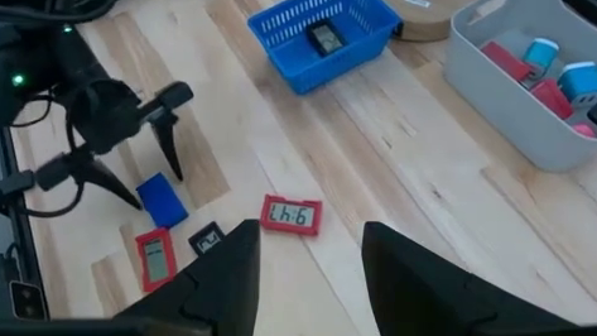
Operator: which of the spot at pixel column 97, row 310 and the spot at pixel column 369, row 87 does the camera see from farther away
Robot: the spot at pixel column 369, row 87
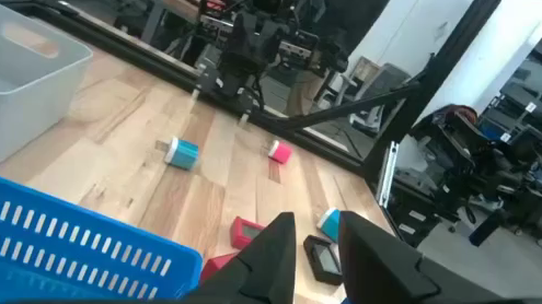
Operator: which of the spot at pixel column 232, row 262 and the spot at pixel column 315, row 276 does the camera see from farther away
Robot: the spot at pixel column 315, row 276
